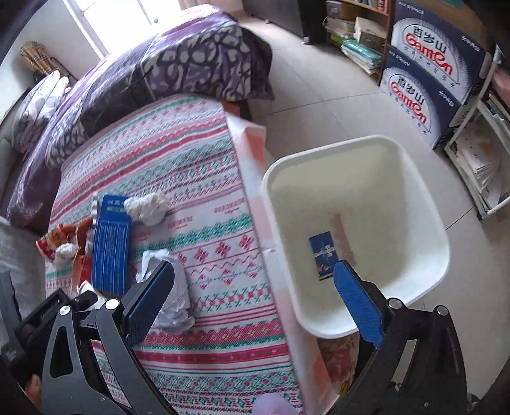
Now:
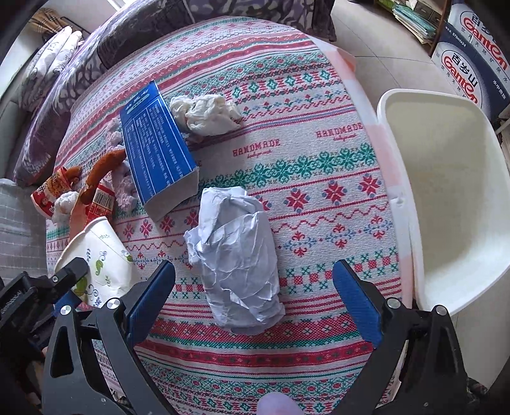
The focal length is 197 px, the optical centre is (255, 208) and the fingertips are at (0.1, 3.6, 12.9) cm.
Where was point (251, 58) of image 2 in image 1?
[182, 150]
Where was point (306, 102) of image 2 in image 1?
[211, 187]
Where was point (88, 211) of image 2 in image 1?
[83, 260]
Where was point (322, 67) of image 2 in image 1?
[227, 153]
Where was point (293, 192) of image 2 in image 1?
[199, 250]
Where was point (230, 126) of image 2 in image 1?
[164, 212]
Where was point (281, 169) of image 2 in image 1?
[192, 236]
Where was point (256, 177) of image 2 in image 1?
[179, 242]
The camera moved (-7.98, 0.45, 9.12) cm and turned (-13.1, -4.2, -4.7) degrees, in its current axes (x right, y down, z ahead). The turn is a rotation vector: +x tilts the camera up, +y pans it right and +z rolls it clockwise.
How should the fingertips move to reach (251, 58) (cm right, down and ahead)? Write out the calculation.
Match in image 1: (182, 150)
Lens distortion: too large to triangulate
Depth by eye ≈ 17.3 cm
Right of the camera ≈ -0.4 cm
Down from the camera ≈ -16.7 cm
From the fingertips = (right, down, depth) − fingertips = (-0.4, -16.7, 17.3) − (0.1, 3.6, 12.9) = (-0.5, -20.3, 4.4) cm
Between the fingers? no
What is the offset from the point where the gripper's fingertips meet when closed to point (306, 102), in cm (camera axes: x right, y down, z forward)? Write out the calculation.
Match in image 1: (211, 187)
Lens distortion: too large to triangulate
Depth by eye ≈ 15.2 cm
Right of the camera ≈ 4.5 cm
Down from the camera ≈ -9.3 cm
From the fingertips = (right, down, depth) − fingertips = (4.5, -9.3, 15.2) − (0.1, 3.6, 12.9) = (4.4, -12.9, 2.3) cm
Between the fingers? no
